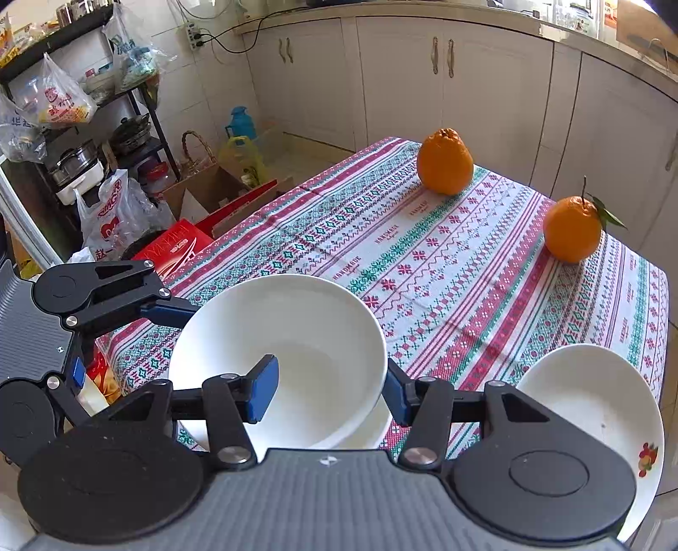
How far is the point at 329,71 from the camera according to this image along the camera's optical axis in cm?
117.8

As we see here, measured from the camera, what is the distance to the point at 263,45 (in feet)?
4.230

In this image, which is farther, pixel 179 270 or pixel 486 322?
pixel 179 270

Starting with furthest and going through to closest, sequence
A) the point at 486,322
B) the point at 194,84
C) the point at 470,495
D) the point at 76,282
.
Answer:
1. the point at 194,84
2. the point at 486,322
3. the point at 76,282
4. the point at 470,495

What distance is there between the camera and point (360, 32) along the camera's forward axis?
0.917m

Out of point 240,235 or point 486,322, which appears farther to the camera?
point 240,235

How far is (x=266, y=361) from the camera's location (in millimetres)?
128

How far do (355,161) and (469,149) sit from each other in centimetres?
74.3

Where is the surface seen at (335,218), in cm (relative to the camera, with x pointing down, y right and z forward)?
(-9.6, 1.0, 40.7)

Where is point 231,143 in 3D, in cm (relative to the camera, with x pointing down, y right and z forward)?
(-63.7, -41.7, 121.6)

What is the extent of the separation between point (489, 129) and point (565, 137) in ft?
0.900

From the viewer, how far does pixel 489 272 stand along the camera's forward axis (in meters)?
0.317

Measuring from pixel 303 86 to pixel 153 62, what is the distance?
76.8 cm

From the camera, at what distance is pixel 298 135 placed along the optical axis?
1.643m

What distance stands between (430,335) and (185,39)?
1818 millimetres

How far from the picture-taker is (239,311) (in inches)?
6.66

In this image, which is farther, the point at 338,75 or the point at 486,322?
the point at 338,75

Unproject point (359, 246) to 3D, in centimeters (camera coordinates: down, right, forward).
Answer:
(-5.2, 3.7, 36.5)

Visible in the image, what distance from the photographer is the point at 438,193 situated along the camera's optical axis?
417 mm

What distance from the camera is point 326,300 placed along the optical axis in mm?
165

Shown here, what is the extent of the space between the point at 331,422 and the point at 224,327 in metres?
0.076

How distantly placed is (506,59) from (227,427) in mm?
1089

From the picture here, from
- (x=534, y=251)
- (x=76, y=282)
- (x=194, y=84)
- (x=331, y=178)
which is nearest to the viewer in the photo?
(x=76, y=282)
